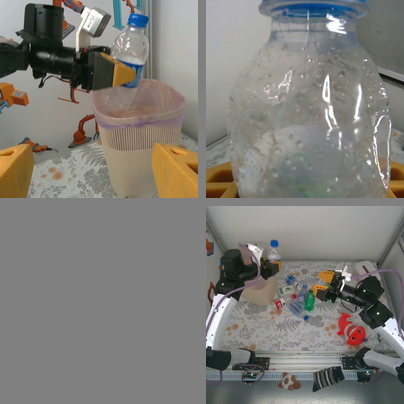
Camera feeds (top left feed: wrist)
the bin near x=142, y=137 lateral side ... right
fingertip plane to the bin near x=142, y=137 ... 28 cm
